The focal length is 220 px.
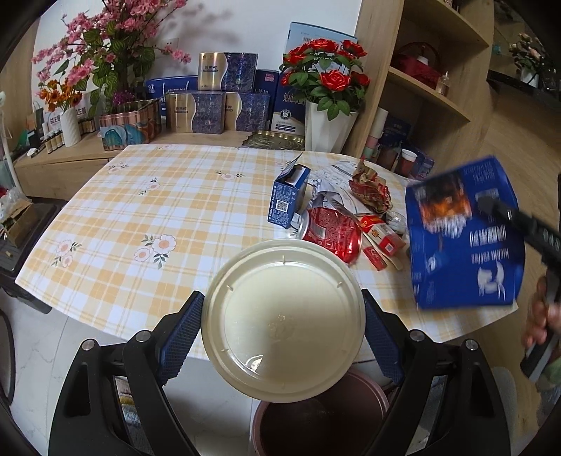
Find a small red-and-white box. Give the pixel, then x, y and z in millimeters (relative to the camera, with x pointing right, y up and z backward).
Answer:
(380,239), at (179, -10, -351)

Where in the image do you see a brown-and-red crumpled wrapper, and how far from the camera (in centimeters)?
(370, 188), 38.2 centimeters

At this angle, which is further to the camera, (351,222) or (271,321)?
(351,222)

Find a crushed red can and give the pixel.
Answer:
[331,233]

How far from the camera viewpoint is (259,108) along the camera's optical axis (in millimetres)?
721

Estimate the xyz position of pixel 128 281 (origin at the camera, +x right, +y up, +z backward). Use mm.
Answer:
(-205, -65, -237)

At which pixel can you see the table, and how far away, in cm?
(140, 210), 33.7 cm

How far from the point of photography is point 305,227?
0.974ft

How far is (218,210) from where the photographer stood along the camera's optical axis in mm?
372

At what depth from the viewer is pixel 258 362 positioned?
0.308 ft

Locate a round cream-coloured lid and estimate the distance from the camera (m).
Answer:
[283, 321], 0.106 m

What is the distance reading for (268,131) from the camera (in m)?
0.797

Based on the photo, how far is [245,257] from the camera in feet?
0.408

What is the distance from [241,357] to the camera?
0.311 feet

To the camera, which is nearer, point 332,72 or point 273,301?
point 273,301

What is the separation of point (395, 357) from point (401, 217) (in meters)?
0.393

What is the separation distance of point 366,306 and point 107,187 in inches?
21.02

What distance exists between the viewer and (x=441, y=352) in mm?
54

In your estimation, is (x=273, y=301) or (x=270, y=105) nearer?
(x=273, y=301)

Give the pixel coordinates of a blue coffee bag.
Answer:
(463, 235)

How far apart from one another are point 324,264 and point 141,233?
30.9 cm

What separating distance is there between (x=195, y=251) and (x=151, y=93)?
33.90 inches

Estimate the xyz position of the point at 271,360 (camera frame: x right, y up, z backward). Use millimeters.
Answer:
(-4, -64, -95)
